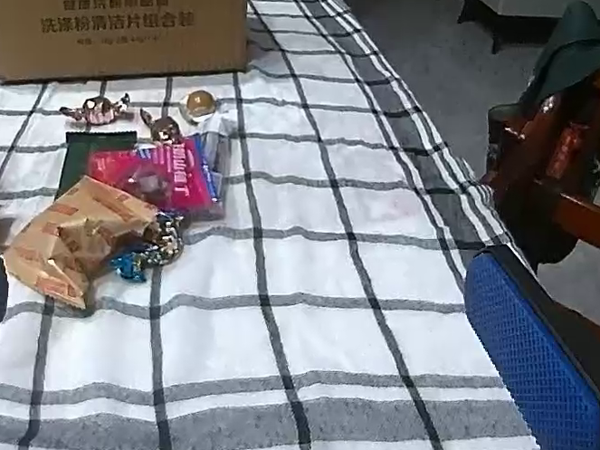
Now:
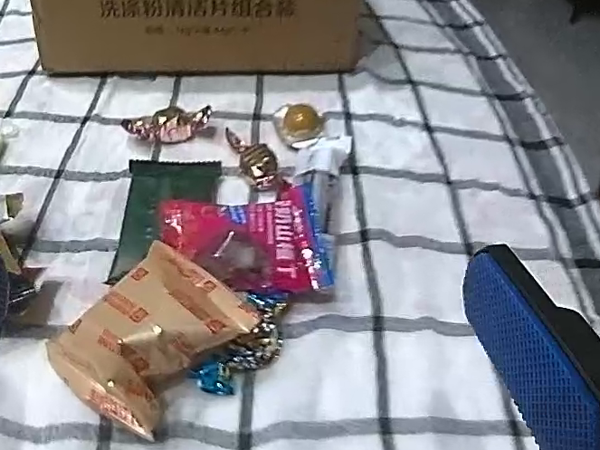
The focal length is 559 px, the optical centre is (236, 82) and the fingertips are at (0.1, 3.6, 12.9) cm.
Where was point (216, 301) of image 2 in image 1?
[128, 205]
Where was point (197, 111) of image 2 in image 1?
[119, 100]
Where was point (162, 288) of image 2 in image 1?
[88, 197]
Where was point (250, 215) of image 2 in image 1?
[154, 153]
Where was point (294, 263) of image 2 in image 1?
[187, 184]
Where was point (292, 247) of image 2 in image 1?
[186, 174]
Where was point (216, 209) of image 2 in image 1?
[130, 152]
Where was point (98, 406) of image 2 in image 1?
[43, 289]
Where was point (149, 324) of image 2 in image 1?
[79, 216]
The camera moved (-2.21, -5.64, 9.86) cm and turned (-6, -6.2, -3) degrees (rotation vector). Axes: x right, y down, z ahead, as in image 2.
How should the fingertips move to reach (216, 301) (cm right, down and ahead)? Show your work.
In image 1: (128, 205)
Lens distortion: significant, but it mostly cancels in the depth
Corrected for the turn = (128, 205) rotated by (6, 6.2, 3) degrees = (186, 139)
Disparity in y = 139 - 301 = -162 px
Pixels from centre = 139 - 82 = 57 px
Depth = (focal length * move down - pixels from centre * move ahead) / disparity = (559 * (-5.64) - 57 * 9.86) / (-162) = (-3152.76 - 562.02) / (-162) = -3714.78 / (-162) = 22.9 cm
Right of the camera: about -0.8 cm
Down from the camera: about 9.5 cm
Offset = (right, down, depth) - fingertips = (-0.8, 9.5, 22.9) - (0.1, 3.6, 12.9) = (-0.9, 5.9, 10.0) cm
Between the fingers? no
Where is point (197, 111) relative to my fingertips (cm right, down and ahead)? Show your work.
In image 1: (119, 100)
Lens distortion: small
Corrected for the turn = (119, 100) rotated by (6, 6.2, 3) degrees = (182, 37)
Disparity in y = 37 - 111 = -74 px
Pixels from centre = 37 - 82 = -45 px
Depth = (focal length * move down - pixels from centre * move ahead) / disparity = (559 * (-5.64) - (-45) * 9.86) / (-74) = (-3152.76 - (-443.7)) / (-74) = -2709.06 / (-74) = 36.6 cm
Right of the camera = (x - centre x) * depth / focal length = (197 - 236) * 36.6 / 559 = -2.6 cm
Down from the camera = (y - centre y) * depth / focal length = (111 - 82) * 36.6 / 559 = 1.9 cm
Offset = (right, down, depth) - fingertips = (-2.6, 1.9, 36.6) - (0.1, 3.6, 12.9) = (-2.7, -1.7, 23.7) cm
Between the fingers? no
